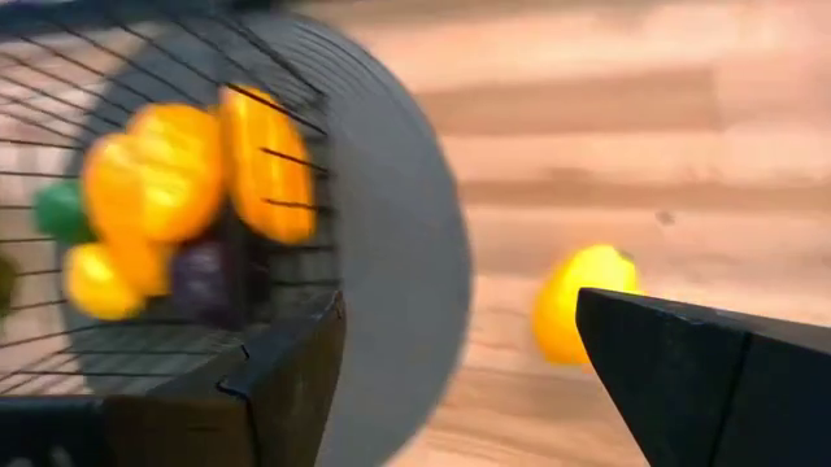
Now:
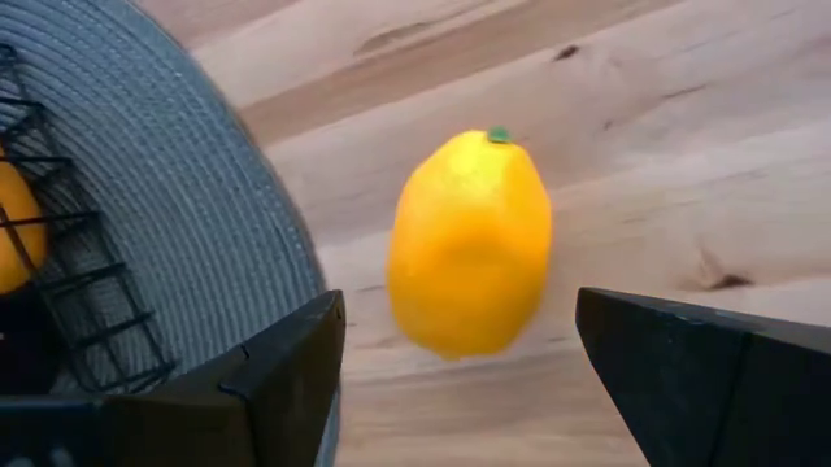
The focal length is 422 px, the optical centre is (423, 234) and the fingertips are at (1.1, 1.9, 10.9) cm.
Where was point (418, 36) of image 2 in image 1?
[583, 178]
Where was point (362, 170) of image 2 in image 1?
[525, 240]
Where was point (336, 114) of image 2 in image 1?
[520, 204]
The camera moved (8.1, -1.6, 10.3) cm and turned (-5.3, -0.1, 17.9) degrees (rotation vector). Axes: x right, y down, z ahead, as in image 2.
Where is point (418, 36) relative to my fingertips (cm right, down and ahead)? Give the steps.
In image 1: (583, 178)
Lens distortion: small
Corrected for the turn = (583, 178) rotated by (5.3, 0.1, -17.9) degrees = (556, 90)
Disparity in x = 556 - 418 = 138 px
Pixels from centre = 556 - 423 = 133 px
Depth = (focal length · move right - pixels from centre · move ahead) / disparity = (422 · 8.1 - 133 · 10.3) / 138 = (3418.2 - 1369.9) / 138 = 2048.3 / 138 = 14.8 cm
Right of the camera = (x - centre x) · depth / focal length = (418 - 423) · 14.8 / 422 = -0.2 cm
Down from the camera = (y - centre y) · depth / focal length = (36 - 234) · 14.8 / 422 = -6.9 cm
Offset = (right, down, depth) - fingertips = (-0.2, -6.9, 14.8) - (1.1, 1.9, 10.9) = (-1.3, -8.8, 3.9) cm
Is that point where the fingertips would close? no
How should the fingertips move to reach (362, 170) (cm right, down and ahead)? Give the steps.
In image 1: (525, 240)
Lens distortion: small
Corrected for the turn = (525, 240) rotated by (5.3, 0.1, -17.9) degrees = (517, 169)
Disparity in x = 517 - 362 = 155 px
Pixels from centre = 517 - 423 = 94 px
Depth = (focal length · move right - pixels from centre · move ahead) / disparity = (422 · 8.1 - 94 · 10.3) / 155 = (3418.2 - 968.2) / 155 = 2450 / 155 = 15.8 cm
Right of the camera = (x - centre x) · depth / focal length = (362 - 423) · 15.8 / 422 = -2.3 cm
Down from the camera = (y - centre y) · depth / focal length = (170 - 234) · 15.8 / 422 = -2.4 cm
Offset = (right, down, depth) - fingertips = (-2.3, -2.4, 15.8) - (1.1, 1.9, 10.9) = (-3.4, -4.3, 4.9) cm
Is that point where the fingertips would close? no
